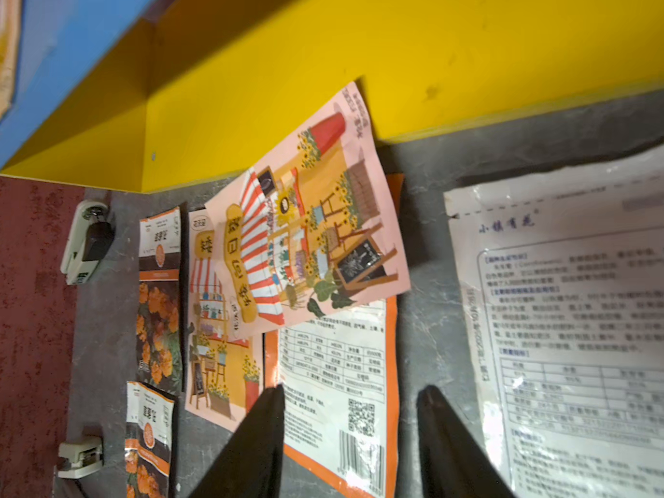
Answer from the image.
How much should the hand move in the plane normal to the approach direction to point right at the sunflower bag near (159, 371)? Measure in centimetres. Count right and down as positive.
-19.6, 19.5
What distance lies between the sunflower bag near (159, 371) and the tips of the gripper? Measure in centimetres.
32.8
